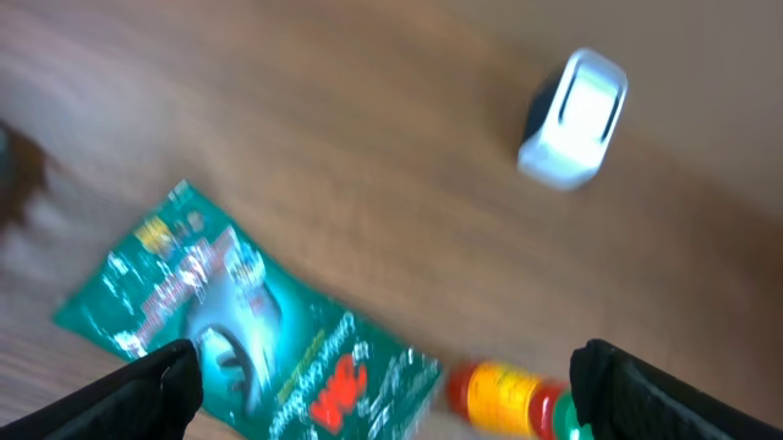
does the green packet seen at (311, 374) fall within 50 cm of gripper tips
Yes
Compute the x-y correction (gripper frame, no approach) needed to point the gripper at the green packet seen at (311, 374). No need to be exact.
To line the gripper up with the green packet seen at (311, 374) in its own frame, it should move 7 cm left and 19 cm down.
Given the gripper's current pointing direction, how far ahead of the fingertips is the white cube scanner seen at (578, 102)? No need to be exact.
Depth-wise, along the approach, the white cube scanner seen at (578, 102) lies in front of the fingers by 39 cm.
